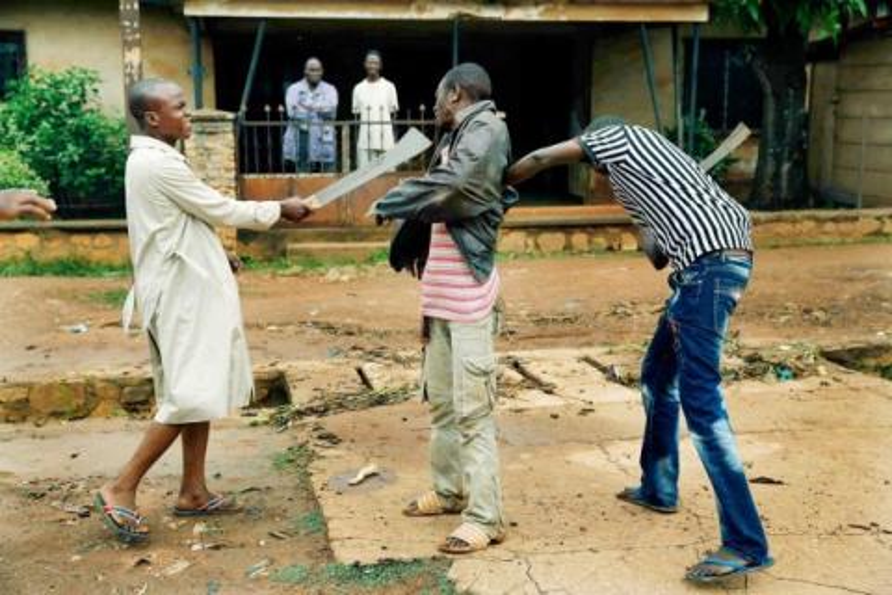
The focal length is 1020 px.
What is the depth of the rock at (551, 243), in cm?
1209.4
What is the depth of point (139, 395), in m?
6.508
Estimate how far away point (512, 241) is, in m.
11.980
